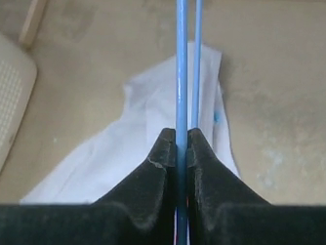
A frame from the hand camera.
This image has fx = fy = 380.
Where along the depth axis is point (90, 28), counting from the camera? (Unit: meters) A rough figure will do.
0.69 meters.
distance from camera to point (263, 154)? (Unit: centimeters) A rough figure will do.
55 centimeters.
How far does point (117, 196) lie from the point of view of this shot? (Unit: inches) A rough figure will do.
3 inches.
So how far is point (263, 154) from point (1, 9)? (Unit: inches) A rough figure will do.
23 inches.
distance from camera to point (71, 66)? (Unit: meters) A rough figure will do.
0.68 meters.
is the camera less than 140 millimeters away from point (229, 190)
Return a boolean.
True
